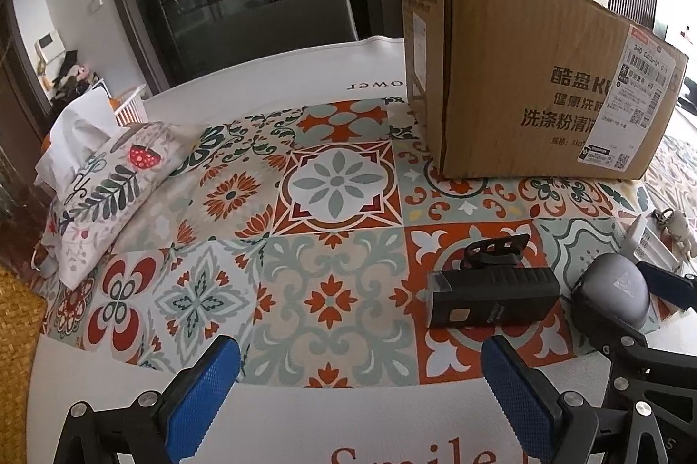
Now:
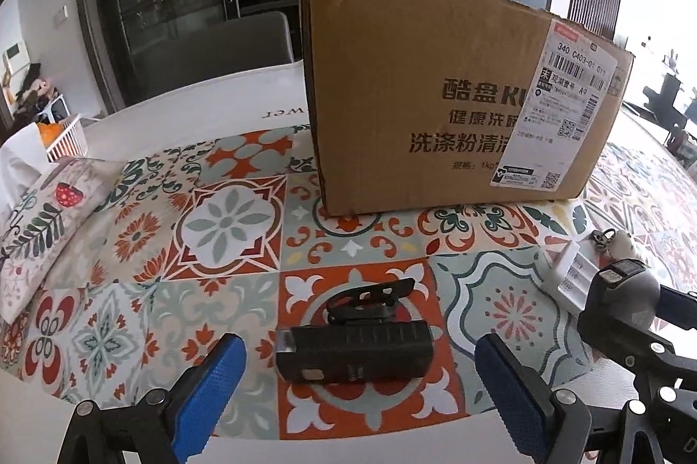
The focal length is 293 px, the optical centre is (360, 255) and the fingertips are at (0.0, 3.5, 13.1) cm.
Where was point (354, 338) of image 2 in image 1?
[498, 279]
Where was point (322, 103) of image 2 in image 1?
[455, 76]
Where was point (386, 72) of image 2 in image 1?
[511, 55]
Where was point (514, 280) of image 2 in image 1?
[599, 244]
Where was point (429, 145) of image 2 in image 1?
[536, 121]
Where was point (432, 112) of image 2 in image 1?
[542, 93]
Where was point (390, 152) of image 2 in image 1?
[506, 124]
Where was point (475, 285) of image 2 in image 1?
[571, 246]
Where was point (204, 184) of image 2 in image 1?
[303, 147]
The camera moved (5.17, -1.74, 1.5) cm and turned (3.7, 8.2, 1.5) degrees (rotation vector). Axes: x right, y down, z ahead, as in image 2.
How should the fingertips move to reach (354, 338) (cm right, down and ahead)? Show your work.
Match in image 1: (498, 279)
Lens distortion: too large to triangulate
Depth ≈ 12.5 cm
Right of the camera ≈ -0.3 cm
Down from the camera ≈ 3.7 cm
Offset = (right, down, depth) - fingertips = (-0.3, 3.7, 12.5) - (0.0, 3.5, 13.1) = (-0.3, 0.2, -0.6) cm
Between the fingers? yes
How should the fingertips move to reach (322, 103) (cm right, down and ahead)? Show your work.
Match in image 1: (455, 76)
Lens distortion: too large to triangulate
Depth ≈ 13.3 cm
Right of the camera ≈ -1.9 cm
Down from the camera ≈ -7.7 cm
Offset = (right, down, depth) - fingertips = (-1.9, -7.7, 13.3) - (0.0, 3.5, 13.1) = (-1.9, -11.2, 0.2) cm
Between the fingers? no
